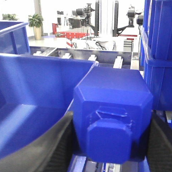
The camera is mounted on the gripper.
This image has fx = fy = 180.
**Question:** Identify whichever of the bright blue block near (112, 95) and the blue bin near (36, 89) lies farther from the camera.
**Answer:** the blue bin

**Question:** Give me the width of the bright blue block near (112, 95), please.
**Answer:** 1.7 inches

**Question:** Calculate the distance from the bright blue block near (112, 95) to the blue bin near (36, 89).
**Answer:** 19.7 inches

